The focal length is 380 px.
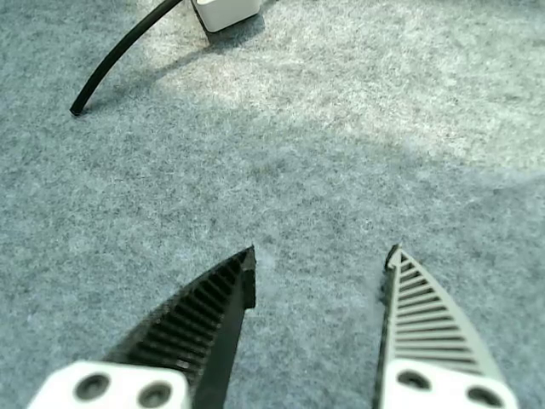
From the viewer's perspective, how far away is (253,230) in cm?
16.3

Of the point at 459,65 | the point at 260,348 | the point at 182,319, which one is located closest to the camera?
the point at 182,319

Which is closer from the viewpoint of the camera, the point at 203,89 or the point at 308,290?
the point at 308,290

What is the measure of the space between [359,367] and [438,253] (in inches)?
2.09

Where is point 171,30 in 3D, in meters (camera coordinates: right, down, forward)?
(-0.054, -0.092, 0.203)

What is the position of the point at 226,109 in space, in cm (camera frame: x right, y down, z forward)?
(-2.3, -4.5, 18.4)

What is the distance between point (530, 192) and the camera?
0.154 m

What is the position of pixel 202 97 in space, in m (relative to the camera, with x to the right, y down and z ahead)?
(-0.035, -0.052, 0.188)

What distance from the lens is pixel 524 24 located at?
0.578ft

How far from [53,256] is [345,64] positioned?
160mm

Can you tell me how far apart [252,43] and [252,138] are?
5.3 centimetres

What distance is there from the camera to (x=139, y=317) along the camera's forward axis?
0.524 feet

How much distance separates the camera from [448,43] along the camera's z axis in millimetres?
178

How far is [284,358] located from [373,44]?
0.479ft

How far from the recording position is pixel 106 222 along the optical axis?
0.174 m

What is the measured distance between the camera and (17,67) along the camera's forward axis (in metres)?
0.210

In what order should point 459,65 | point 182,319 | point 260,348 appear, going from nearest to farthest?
point 182,319
point 260,348
point 459,65

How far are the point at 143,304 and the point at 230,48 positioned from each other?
12.9cm

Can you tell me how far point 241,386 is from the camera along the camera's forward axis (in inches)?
5.72

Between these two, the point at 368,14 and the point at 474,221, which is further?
the point at 368,14

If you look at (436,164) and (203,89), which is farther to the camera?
(203,89)

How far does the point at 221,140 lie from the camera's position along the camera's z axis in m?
0.179

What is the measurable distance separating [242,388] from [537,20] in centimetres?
20.6
